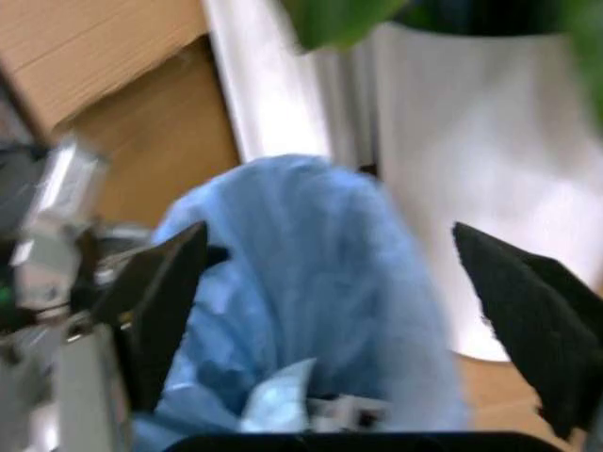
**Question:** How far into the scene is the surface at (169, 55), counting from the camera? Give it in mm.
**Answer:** Around 557mm.

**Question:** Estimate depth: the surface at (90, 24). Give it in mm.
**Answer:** That's 488mm.

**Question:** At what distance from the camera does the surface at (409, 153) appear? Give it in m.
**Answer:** It's roughly 0.400m from the lens.

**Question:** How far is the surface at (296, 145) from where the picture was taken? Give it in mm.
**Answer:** Its depth is about 620mm.

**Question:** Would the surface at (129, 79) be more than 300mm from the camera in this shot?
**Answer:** yep

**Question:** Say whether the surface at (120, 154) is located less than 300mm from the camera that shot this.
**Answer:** nope

